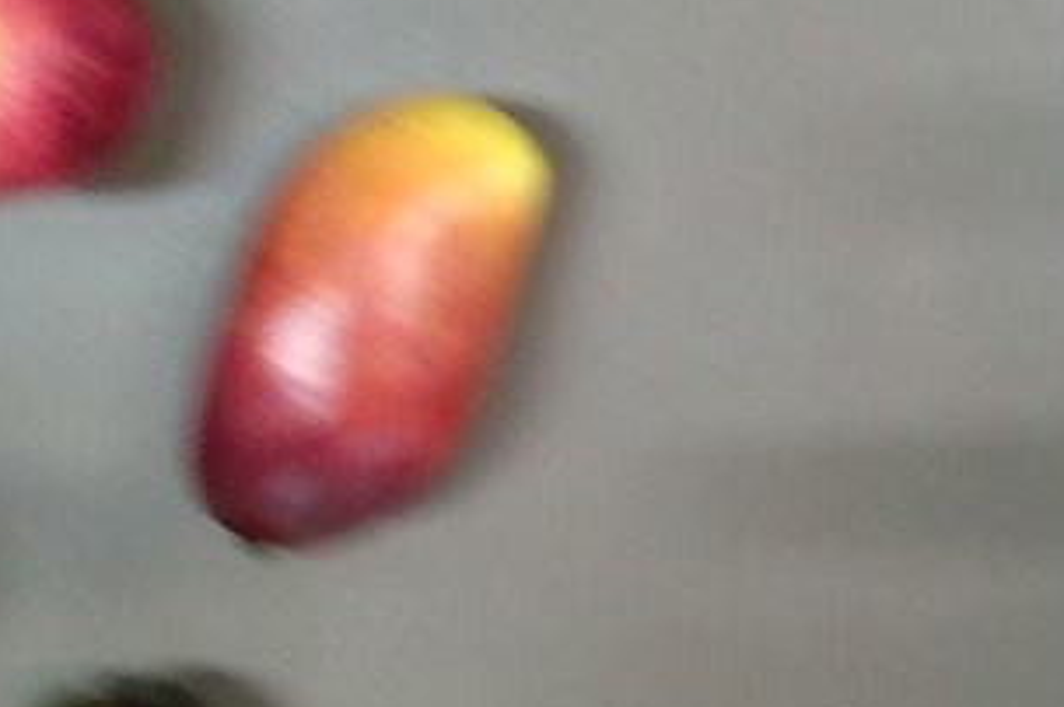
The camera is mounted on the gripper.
Q1. Would the test x > width / 2 evaluate to true for the mango?
A1. no

Q2. Pushing the mango leftward: does that bring it nearer the image centre?
A2. no

